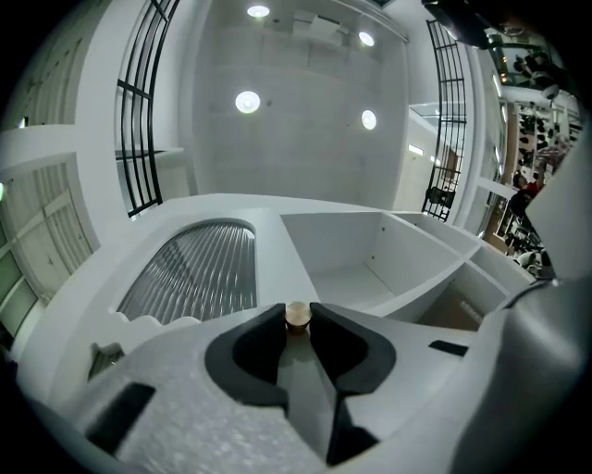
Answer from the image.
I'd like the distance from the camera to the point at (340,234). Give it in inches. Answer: Somewhere near 18.2 in.
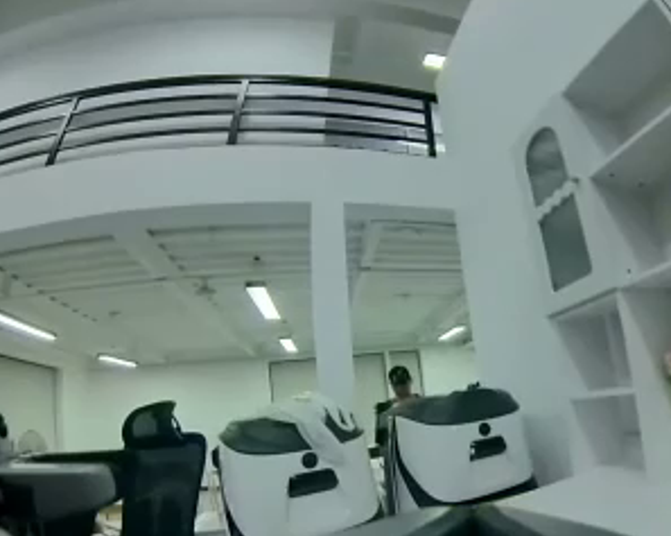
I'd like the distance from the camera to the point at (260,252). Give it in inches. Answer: Somewhere near 138.3 in.
